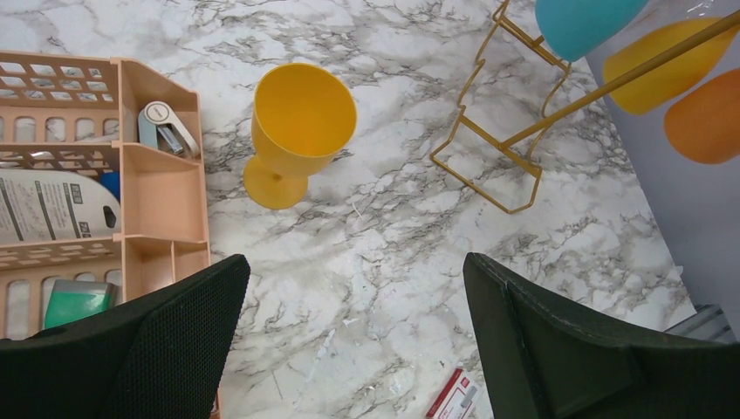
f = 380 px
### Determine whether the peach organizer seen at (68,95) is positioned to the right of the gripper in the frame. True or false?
false

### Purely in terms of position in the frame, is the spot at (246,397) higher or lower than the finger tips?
lower

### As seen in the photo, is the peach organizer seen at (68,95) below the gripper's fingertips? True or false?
false

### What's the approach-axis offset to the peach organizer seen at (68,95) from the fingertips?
about 25.1 cm

